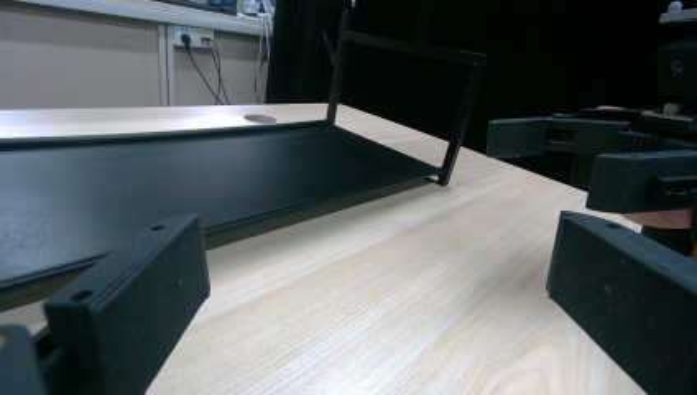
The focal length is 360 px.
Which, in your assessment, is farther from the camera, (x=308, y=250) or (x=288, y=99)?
(x=288, y=99)

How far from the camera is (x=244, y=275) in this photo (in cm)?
21.8

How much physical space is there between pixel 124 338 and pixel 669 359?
101 millimetres

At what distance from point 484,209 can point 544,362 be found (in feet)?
0.689

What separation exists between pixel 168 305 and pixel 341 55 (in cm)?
47.7

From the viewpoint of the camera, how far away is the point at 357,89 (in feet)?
4.768

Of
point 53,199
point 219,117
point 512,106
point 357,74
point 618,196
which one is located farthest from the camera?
point 357,74

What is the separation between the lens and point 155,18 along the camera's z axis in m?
1.410

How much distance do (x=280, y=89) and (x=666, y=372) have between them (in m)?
1.542

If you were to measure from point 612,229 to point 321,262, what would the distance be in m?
0.181

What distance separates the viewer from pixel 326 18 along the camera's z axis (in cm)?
140.1

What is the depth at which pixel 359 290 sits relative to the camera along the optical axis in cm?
22.5

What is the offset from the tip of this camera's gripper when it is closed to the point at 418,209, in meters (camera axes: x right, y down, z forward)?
(0.060, 0.004, 0.242)

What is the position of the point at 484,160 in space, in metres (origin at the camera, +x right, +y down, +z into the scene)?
(0.219, -0.061, 0.578)

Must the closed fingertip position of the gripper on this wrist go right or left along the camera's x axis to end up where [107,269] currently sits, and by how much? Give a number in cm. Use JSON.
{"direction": "left", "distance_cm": 5.1}

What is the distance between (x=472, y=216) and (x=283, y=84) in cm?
128.3

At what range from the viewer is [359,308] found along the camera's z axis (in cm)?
20.9

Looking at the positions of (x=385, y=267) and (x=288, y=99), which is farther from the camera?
(x=288, y=99)

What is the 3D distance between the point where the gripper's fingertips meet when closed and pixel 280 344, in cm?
9.9

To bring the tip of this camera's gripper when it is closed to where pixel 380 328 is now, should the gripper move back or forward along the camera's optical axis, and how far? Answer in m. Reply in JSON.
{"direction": "forward", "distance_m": 0.084}

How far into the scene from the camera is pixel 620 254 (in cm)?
8.0

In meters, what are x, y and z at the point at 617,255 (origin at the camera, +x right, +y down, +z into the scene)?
(0.061, 0.013, 0.081)

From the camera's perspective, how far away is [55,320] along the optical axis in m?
0.050

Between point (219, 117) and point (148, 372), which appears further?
point (219, 117)

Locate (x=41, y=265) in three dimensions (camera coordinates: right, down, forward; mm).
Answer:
(-162, 36, 188)

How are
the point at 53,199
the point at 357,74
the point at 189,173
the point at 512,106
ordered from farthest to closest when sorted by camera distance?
the point at 357,74
the point at 512,106
the point at 189,173
the point at 53,199

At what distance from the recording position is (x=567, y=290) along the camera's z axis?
0.318 feet
